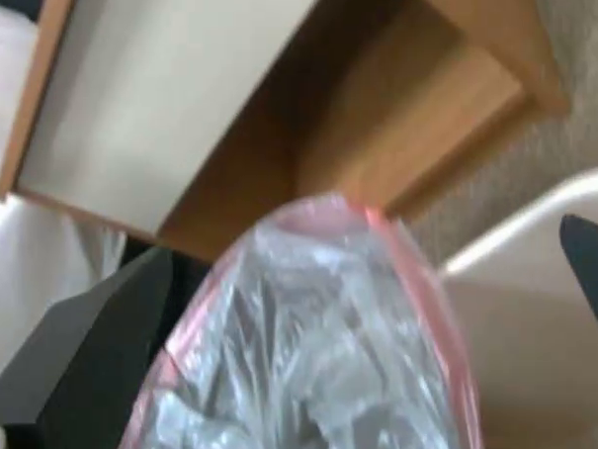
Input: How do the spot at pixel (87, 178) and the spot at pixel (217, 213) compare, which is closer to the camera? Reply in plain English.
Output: The spot at pixel (87, 178), I think.
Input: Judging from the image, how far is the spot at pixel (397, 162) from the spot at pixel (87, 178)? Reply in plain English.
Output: Roughly 0.333 metres.
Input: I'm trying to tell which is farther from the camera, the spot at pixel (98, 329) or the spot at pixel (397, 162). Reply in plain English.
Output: It's the spot at pixel (397, 162).
